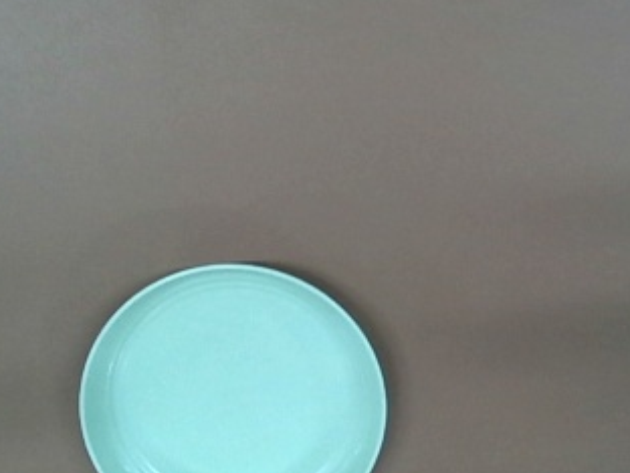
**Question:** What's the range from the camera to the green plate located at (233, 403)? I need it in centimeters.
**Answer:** 53.3 centimeters

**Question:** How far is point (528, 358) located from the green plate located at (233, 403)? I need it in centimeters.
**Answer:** 20.3 centimeters

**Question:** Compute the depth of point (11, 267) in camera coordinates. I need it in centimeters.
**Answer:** 52.4 centimeters

